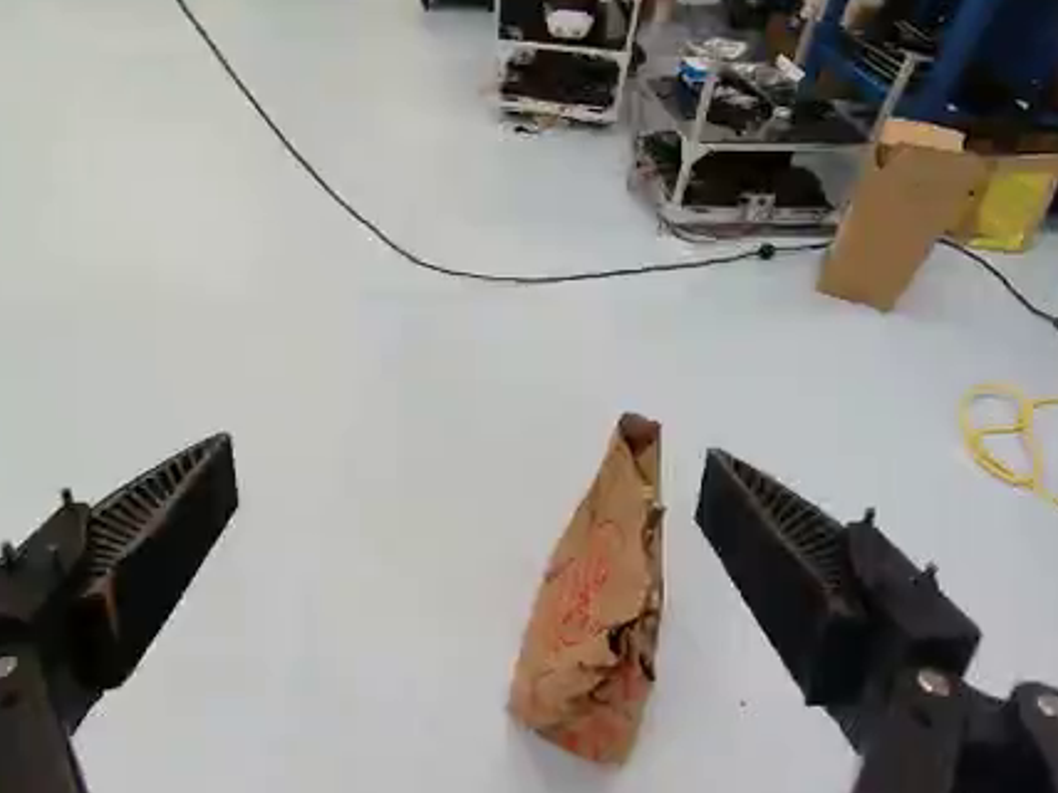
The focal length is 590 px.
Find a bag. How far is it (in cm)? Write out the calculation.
Location: (590, 610)
Opposite edges: (561, 746), (660, 427)
Span in the image = √((660 - 561)² + (746 - 427)²) = 334 px
Actual span ≈ 46.0 cm
Depth = focal length · actual span / span in the image = 590 · 46.0 / 334 = 81.3 cm
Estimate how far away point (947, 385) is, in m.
1.406
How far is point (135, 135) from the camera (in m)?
2.333
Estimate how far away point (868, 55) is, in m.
1.960
